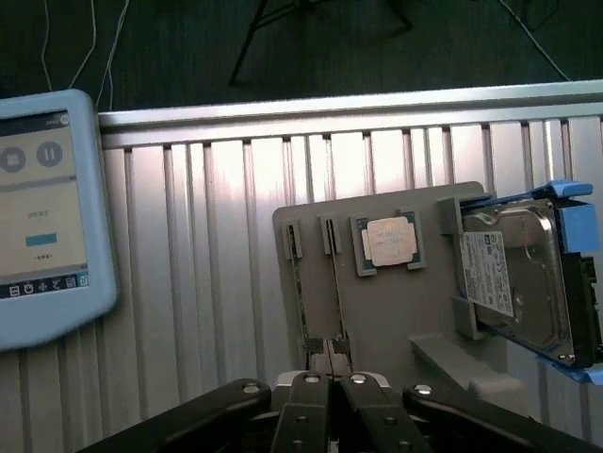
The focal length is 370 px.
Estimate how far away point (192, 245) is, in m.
0.37
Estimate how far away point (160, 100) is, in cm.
121.9
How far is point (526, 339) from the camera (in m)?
0.25
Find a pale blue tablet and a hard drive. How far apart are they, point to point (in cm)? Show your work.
Pale blue tablet: pixel (57, 273), depth: about 33.4 cm
Hard drive: pixel (530, 278), depth: about 23.5 cm
Gap across the image: about 36.8 cm
Depth gap = 33.4 - 23.5 = 9.9 cm
Straight-line distance = sqrt(gap across the image^2 + depth gap^2) = sqrt(36.8^2 + 9.9^2) = 38.1 cm
